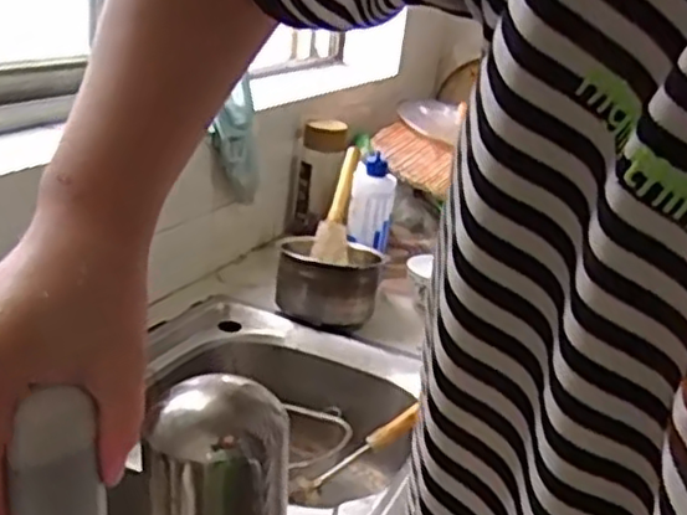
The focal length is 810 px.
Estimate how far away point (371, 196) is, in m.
1.140
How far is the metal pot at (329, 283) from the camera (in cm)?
110.9
